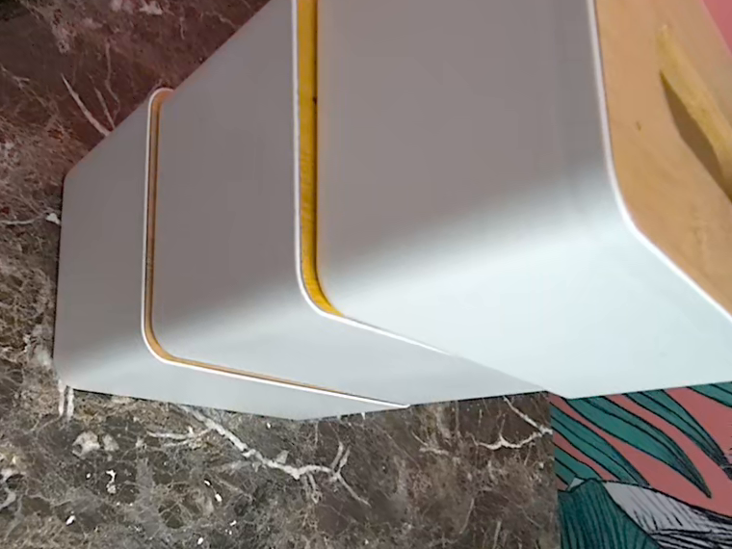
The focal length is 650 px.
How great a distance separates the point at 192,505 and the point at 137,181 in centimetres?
19.2

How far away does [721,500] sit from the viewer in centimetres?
76.2

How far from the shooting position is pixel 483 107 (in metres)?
0.196

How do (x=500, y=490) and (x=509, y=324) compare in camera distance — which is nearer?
(x=509, y=324)

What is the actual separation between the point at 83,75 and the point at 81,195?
0.095 meters

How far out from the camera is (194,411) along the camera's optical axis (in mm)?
399

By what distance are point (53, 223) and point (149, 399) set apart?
11.0 centimetres

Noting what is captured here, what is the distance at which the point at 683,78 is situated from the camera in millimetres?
248

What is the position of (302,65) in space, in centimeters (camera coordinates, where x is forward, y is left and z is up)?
(24.7, 2.5, 6.9)

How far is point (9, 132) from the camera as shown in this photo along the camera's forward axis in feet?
1.133

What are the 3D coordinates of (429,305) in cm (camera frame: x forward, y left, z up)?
(21.9, -1.8, -1.1)

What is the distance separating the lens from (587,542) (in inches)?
32.47

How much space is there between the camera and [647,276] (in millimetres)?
199

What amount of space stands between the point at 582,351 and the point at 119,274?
20.4 centimetres

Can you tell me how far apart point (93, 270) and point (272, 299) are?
13.7 cm

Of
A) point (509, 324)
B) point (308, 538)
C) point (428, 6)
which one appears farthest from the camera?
point (308, 538)

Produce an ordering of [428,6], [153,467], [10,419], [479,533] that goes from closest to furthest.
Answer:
[428,6] → [10,419] → [153,467] → [479,533]

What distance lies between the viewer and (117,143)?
32.3 cm

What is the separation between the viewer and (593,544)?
82.1 centimetres

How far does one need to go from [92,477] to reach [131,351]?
0.327ft

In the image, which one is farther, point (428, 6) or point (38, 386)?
point (38, 386)

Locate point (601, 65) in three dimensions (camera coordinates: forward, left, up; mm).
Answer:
(179, -54, 46)

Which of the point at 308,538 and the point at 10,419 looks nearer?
the point at 10,419
